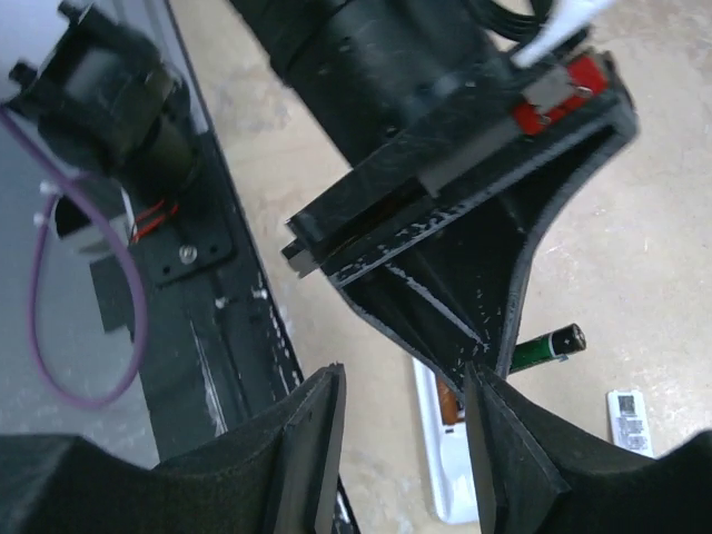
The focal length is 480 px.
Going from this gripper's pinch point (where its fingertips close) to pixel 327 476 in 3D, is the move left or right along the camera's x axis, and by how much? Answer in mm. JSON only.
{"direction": "left", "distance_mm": 21}

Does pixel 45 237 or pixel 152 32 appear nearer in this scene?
pixel 45 237

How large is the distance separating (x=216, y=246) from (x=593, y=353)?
11.82 inches

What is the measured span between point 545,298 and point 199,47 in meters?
0.406

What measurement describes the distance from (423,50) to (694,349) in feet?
1.030

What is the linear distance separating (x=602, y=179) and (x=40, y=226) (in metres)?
0.471

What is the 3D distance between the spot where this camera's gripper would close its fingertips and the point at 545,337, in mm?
56

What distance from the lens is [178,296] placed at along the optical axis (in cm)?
39.8

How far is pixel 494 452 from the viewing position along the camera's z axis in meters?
0.089

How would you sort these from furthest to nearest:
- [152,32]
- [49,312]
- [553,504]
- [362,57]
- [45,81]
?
[152,32]
[49,312]
[45,81]
[362,57]
[553,504]

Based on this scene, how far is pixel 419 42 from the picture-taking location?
11.9 centimetres

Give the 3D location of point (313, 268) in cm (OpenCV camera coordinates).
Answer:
(-1.2, 0.1, 14.0)

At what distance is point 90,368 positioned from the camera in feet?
1.280

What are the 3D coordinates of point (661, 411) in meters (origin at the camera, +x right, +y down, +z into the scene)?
(0.207, 0.098, 0.304)

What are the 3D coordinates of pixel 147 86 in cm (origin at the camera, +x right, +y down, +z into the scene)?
(-13.4, -11.7, 33.1)

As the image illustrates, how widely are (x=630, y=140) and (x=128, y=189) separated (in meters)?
0.389

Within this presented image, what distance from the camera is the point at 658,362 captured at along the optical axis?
1.032 ft

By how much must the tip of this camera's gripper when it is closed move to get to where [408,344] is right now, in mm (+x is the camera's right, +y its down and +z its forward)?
(4, -1, 23)

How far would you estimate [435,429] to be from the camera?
31.4 cm

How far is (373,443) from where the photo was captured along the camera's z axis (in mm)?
336

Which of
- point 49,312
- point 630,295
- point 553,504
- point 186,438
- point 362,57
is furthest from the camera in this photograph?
point 49,312

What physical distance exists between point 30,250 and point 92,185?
76 mm

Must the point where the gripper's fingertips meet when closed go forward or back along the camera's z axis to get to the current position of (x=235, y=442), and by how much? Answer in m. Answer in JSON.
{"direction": "back", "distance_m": 0.066}

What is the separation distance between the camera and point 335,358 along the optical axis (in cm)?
36.3

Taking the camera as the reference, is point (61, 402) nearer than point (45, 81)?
No

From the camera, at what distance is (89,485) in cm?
3.6

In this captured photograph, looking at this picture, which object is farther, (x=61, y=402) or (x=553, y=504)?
(x=61, y=402)
